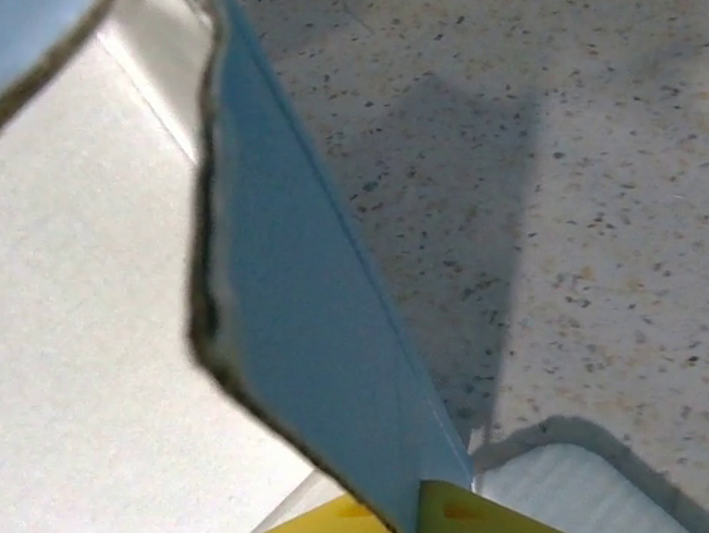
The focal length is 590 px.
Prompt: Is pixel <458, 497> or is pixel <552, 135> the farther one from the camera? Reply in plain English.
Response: That's pixel <552, 135>.

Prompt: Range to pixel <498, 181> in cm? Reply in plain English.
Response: Depth: 18.8 cm.

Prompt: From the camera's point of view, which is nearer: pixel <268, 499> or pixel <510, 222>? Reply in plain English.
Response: The nearer one is pixel <268, 499>.

